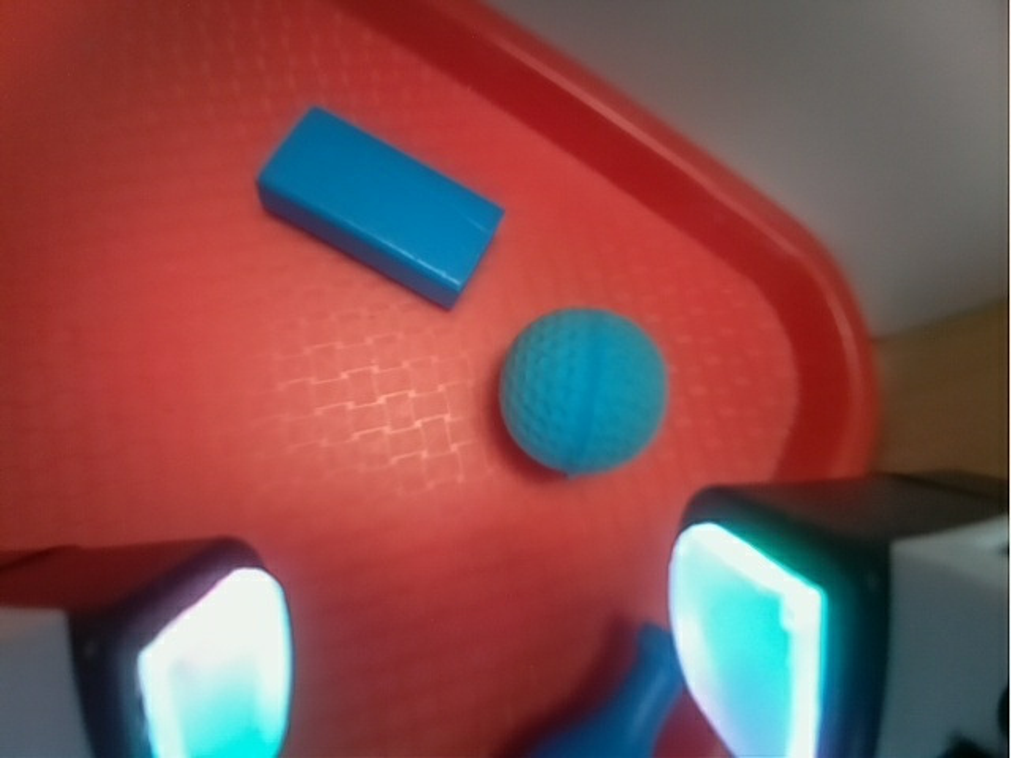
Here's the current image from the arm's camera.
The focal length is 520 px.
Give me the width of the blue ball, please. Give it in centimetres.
Around 3.8 centimeters

